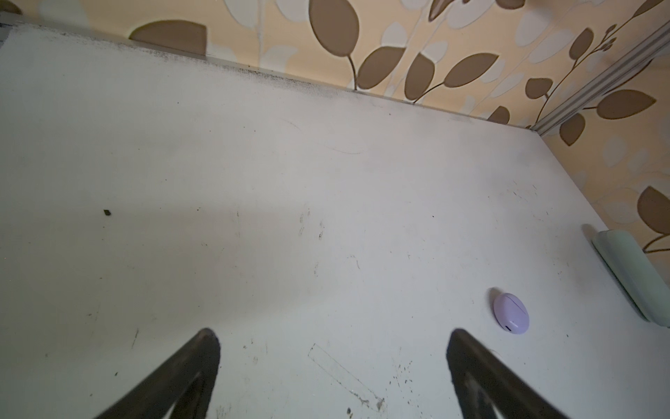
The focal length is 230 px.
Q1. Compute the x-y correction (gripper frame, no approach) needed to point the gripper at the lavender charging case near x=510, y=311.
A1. 240 mm right, 170 mm down.

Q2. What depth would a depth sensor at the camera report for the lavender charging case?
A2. Roughly 315 mm.

